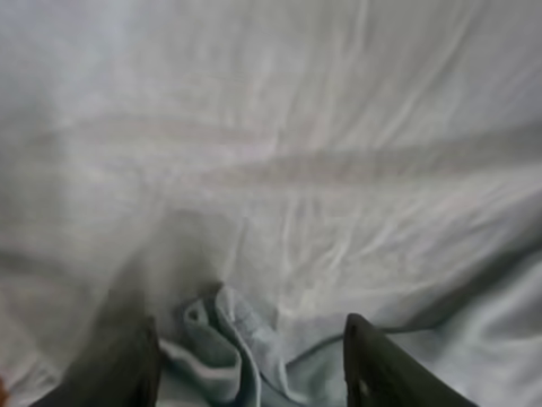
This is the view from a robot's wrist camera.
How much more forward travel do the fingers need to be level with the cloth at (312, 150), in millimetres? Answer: 69
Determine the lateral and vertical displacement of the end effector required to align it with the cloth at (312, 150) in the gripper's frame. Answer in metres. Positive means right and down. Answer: 0.02, -0.03
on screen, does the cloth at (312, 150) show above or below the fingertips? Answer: above
